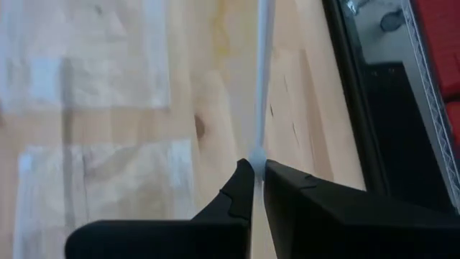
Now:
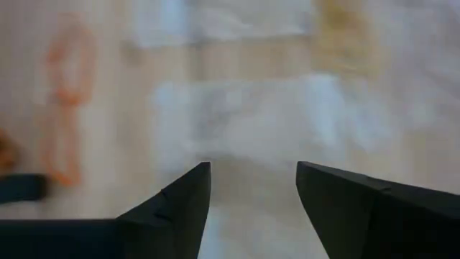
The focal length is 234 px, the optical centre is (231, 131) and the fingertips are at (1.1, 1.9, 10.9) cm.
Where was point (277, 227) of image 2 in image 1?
out of view
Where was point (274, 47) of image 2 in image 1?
[139, 116]
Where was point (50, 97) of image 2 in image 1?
out of view
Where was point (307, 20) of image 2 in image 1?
[167, 95]
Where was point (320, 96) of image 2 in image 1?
[177, 156]
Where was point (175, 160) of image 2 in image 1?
[38, 219]
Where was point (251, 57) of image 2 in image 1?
[120, 123]
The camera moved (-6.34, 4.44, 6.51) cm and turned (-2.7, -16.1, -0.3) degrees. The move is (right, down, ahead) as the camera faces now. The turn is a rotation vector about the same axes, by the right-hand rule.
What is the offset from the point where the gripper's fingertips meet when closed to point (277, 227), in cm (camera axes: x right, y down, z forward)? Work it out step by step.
Match in image 1: out of view, so can't triangulate
Depth by eye ≈ 18.6 cm
Right of the camera = (x − centre x) × depth / focal length = (277 − 231) × 18.6 / 234 = 3.7 cm
Down from the camera = (y − centre y) × depth / focal length = (227 − 131) × 18.6 / 234 = 7.6 cm
Offset = (right, down, depth) − fingertips = (3.7, 7.6, 18.6) − (1.1, 1.9, 10.9) = (2.6, 5.7, 7.7) cm
Between the fingers? no
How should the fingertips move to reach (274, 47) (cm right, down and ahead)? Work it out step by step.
Match in image 1: (139, 116)
Lens distortion: small
With the camera's turn undone = (139, 116) rotated by (2.7, 16.1, 0.3) degrees = (209, 106)
Parallax in x = 209 − 274 = -65 px
Pixels from centre = 209 − 231 = -22 px
Depth = (focal length × move right − pixels from centre × move ahead) / parallax = (234 × (-6.34) − (-22) × 6.51) / (-65) = (-1483.56 − (-143.22)) / (-65) = -1340.34 / (-65) = 20.6 cm
Right of the camera = (x − centre x) × depth / focal length = (274 − 231) × 20.6 / 234 = 3.8 cm
Down from the camera = (y − centre y) × depth / focal length = (47 − 131) × 20.6 / 234 = -7.4 cm
Offset = (right, down, depth) − fingertips = (3.8, -7.4, 20.6) − (1.1, 1.9, 10.9) = (2.7, -9.3, 9.7) cm
Between the fingers? no
